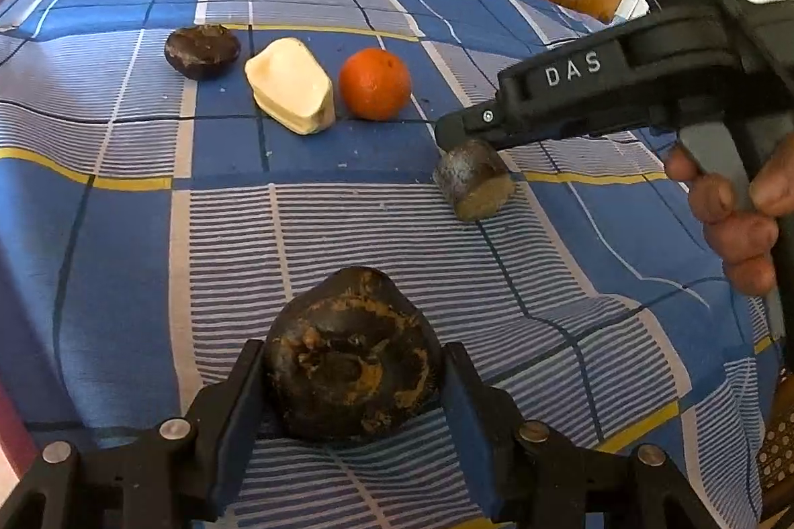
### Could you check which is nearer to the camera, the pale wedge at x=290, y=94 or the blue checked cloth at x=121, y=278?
blue checked cloth

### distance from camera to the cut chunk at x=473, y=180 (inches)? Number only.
6.5

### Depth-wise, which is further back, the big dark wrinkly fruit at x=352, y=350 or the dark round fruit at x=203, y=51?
dark round fruit

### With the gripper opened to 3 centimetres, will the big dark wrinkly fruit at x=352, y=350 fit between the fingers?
Nope.

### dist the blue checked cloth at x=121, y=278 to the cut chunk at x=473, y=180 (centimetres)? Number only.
14.1

